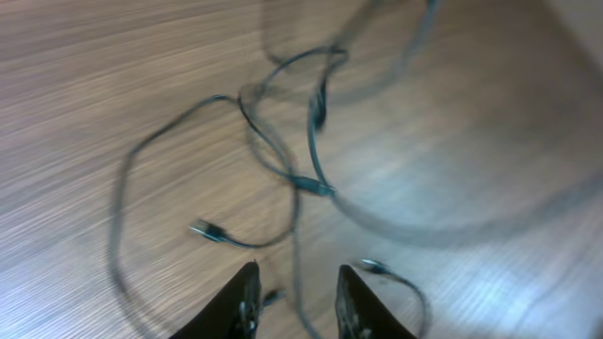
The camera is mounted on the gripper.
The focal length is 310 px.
Relative to the camera, point <78, 124> sits at a depth of 11.4 inches.
The nearer to the camera, of point <371, 152> and point <259, 212>, is point <259, 212>.
Straight-line distance, point <78, 124> to point <143, 269>: 6.0 inches.
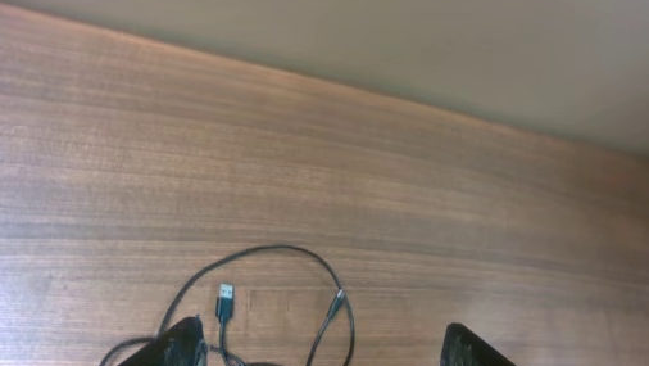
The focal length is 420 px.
Relative to the camera, point <462, 77> sits at a depth of 22.9 inches.
The nearer to the camera, of point <594, 258> and point <213, 59>, is point <213, 59>.
Straight-line distance, point <594, 258> to point <213, 59>: 23.3 inches.
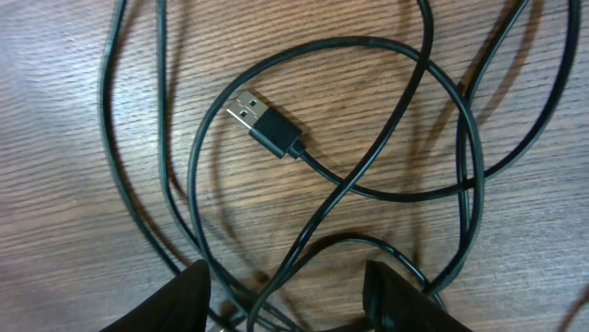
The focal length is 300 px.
Relative to the camera, point <456, 165> sits at a depth of 5.0 inches.
The nearer to the camera, of point <297, 314> and point <545, 77>, is point <545, 77>.
Straight-line distance, point <447, 140> to point <17, 270>: 8.7 inches.
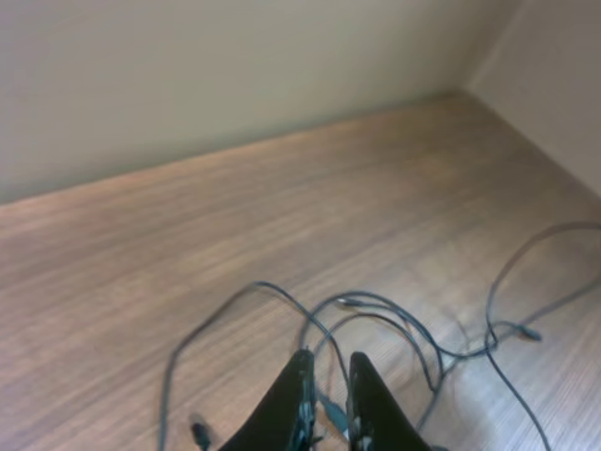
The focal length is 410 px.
Relative to the camera, point <5, 138> sits at a depth of 16.0 inches.
The nearer to the camera, of point <39, 368> and point <599, 426>, is point <39, 368>.
Straight-line distance, point <599, 426> to point <82, 178>: 26.8 inches.
